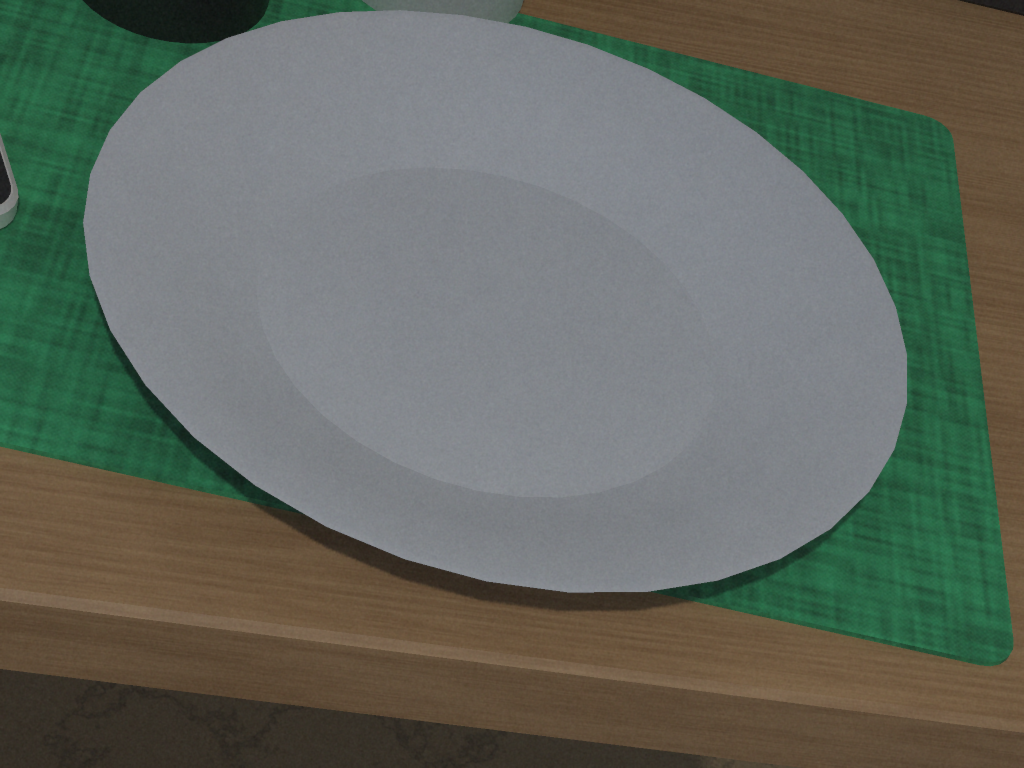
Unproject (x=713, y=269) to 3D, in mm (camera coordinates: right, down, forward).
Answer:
(56, -32, 639)

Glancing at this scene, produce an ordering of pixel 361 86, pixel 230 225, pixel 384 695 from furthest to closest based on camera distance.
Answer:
pixel 361 86 → pixel 230 225 → pixel 384 695

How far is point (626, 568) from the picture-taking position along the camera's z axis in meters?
0.531

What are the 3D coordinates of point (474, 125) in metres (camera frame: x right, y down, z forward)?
(-0.011, -0.074, 0.656)

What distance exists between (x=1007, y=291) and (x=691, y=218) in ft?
0.341

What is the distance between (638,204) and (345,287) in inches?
3.88

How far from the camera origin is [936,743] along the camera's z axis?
22.05 inches

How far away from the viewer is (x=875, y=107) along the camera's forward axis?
731mm

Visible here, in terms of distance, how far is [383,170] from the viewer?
2.098ft

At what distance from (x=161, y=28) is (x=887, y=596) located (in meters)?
0.265

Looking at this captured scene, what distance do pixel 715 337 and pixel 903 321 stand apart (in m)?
0.066

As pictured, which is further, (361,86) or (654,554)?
(361,86)

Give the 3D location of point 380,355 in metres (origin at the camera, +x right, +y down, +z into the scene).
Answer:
(-0.034, -0.007, 0.586)

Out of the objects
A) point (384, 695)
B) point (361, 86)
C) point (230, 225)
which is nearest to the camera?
point (384, 695)

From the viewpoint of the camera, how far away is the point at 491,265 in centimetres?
62.2

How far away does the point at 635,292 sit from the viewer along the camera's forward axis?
0.629m

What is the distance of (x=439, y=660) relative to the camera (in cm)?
53.0

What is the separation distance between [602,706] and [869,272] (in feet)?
0.515

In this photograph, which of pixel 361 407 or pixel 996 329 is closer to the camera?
pixel 361 407

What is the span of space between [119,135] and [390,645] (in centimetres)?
15.8

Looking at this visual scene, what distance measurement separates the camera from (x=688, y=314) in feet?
2.060

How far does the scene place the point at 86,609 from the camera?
0.514 m

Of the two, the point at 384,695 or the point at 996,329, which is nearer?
the point at 384,695
